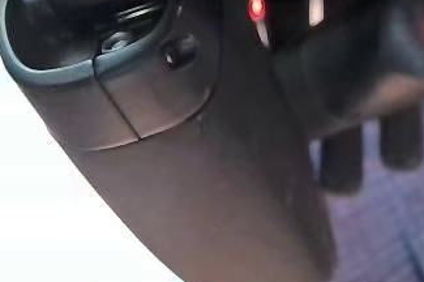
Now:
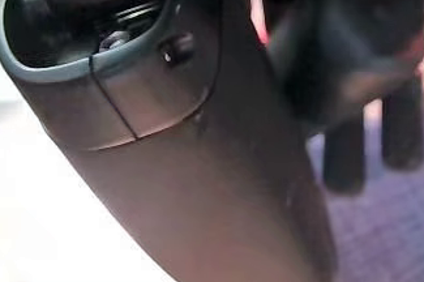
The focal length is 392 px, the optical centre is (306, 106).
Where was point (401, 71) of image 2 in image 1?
moved
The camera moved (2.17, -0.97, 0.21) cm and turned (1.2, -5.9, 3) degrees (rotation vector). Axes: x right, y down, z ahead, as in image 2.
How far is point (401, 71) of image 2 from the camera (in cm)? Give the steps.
Match in image 1: it moved, so can't triangulate
Depth ≈ 7.9 cm
